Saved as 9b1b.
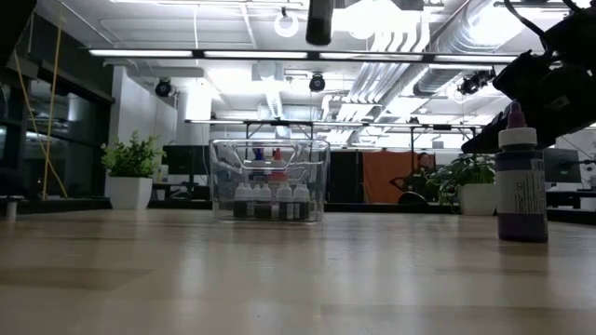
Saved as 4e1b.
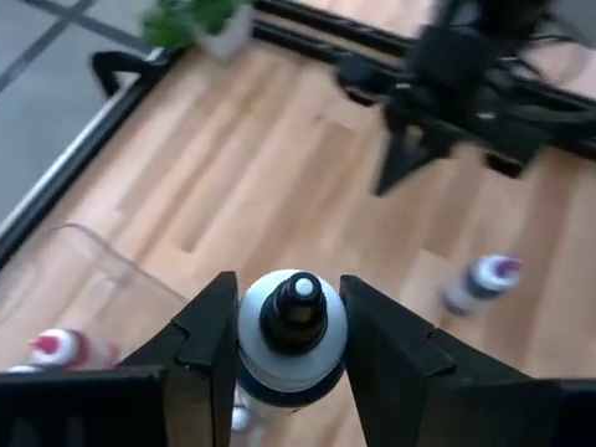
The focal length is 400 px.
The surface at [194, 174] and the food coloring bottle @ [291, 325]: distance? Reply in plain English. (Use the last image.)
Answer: Straight-line distance, the surface at [194, 174] to the food coloring bottle @ [291, 325]: 437 mm.
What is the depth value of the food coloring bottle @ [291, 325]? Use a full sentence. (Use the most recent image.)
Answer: The depth of the food coloring bottle @ [291, 325] is 86 mm.
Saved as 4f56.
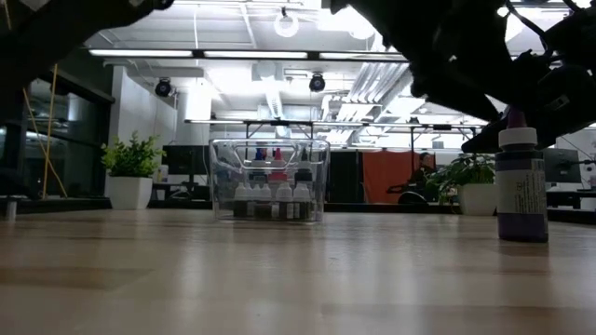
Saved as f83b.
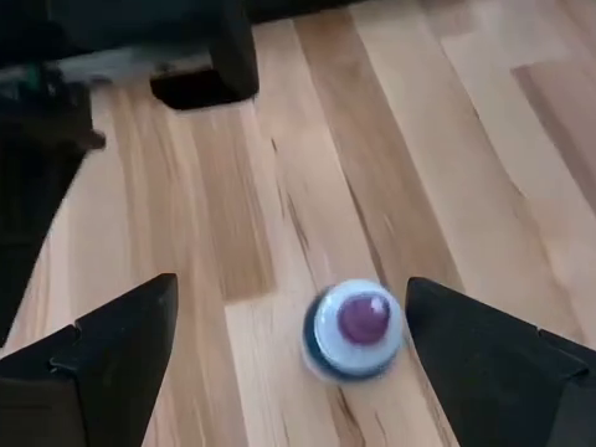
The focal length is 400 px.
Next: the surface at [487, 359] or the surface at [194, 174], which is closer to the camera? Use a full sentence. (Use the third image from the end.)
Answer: For the surface at [487, 359] versus the surface at [194, 174], closer to the camera is the surface at [487, 359].
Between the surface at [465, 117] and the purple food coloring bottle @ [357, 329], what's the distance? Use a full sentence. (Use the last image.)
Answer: Measured point to point, the surface at [465, 117] and the purple food coloring bottle @ [357, 329] are 204 mm apart.
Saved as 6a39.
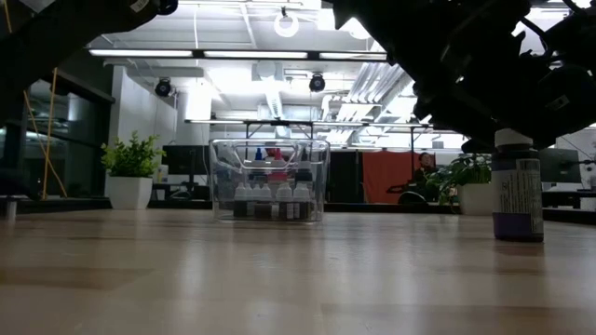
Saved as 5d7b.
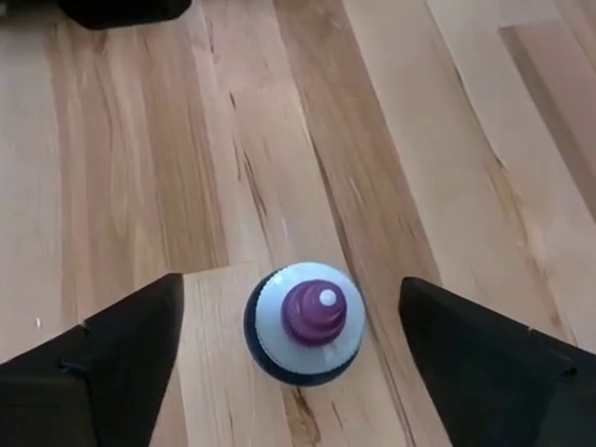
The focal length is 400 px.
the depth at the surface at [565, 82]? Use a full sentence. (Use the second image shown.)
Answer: Along the camera's viewing axis, the surface at [565, 82] is 572 mm out.
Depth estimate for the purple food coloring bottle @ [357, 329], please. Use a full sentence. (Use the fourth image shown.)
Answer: The purple food coloring bottle @ [357, 329] lies at roughly 120 mm from the camera.
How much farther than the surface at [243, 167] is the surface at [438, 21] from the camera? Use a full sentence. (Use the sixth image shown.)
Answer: Along the optical axis, the surface at [438, 21] lies beyond the surface at [243, 167] by 44 mm.
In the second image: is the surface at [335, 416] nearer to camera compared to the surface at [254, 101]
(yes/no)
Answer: yes
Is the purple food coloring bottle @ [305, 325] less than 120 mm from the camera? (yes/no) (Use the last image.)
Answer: yes
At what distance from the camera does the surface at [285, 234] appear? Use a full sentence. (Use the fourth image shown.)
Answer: The surface at [285, 234] lies at roughly 239 mm from the camera.
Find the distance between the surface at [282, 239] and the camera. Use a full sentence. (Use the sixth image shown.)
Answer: The surface at [282, 239] has a depth from the camera of 204 mm.
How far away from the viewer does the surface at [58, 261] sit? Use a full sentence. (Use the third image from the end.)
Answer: From where the picture was taken, the surface at [58, 261] is about 231 mm away.
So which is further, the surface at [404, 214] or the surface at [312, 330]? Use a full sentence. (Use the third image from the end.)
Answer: Seen from the camera, of the surface at [404, 214] and the surface at [312, 330] the further one is the surface at [404, 214].
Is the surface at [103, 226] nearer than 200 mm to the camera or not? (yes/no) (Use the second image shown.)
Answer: no
